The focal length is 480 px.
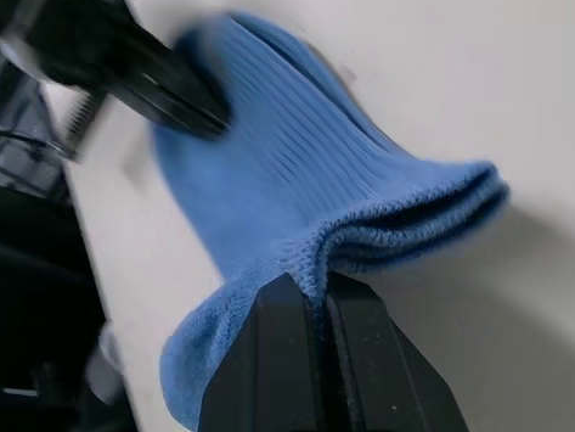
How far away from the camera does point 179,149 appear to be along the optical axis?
23.1 cm

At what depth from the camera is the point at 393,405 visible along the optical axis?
0.202 feet

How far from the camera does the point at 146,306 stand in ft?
0.773

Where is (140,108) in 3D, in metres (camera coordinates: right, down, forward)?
(-0.071, -0.051, 0.229)

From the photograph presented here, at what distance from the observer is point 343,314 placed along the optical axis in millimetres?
75

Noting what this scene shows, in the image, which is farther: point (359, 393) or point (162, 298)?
point (162, 298)

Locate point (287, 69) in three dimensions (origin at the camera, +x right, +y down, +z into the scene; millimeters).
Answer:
(0, -57, 189)

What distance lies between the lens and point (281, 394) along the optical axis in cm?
6.2

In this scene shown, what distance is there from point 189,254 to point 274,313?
0.158 m

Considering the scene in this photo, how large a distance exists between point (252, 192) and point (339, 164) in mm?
42

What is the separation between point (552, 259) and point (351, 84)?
0.327 ft

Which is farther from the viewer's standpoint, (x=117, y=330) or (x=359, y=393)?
(x=117, y=330)

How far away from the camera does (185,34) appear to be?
0.788ft

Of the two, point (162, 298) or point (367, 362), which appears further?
point (162, 298)

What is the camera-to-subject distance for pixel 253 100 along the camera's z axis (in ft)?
0.656

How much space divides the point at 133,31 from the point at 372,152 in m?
0.137

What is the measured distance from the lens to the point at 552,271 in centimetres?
12.5
